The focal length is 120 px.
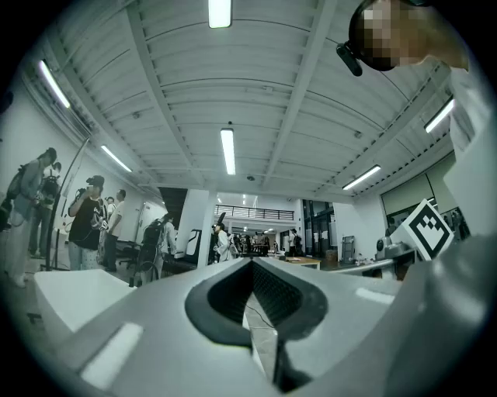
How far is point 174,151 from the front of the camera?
2273 mm

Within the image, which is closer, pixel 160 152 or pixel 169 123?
pixel 169 123

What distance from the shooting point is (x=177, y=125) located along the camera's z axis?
5.433 ft

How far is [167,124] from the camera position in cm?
142.3

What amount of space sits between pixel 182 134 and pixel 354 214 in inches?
234.23

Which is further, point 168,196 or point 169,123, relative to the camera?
point 168,196

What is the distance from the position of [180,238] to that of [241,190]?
231.8cm

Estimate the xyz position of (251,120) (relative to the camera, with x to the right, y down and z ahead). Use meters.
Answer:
(0.040, -1.209, 1.597)

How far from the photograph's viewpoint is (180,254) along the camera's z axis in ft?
9.700

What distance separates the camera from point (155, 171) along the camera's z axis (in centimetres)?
304.3

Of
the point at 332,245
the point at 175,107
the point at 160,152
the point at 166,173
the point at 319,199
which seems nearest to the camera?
the point at 175,107

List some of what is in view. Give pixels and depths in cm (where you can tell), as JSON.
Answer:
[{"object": "strip light", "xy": [227, 151], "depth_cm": 186.2}, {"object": "black shirt", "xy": [83, 226]}, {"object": "marker cube", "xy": [426, 229]}]

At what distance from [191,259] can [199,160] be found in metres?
2.761

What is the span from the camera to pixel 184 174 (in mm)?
3158

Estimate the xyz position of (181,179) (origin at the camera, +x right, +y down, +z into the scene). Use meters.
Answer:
(-2.165, -0.629, 3.399)

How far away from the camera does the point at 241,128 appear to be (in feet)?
5.726

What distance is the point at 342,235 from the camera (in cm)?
405.8

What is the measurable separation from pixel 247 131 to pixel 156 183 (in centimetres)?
347.2
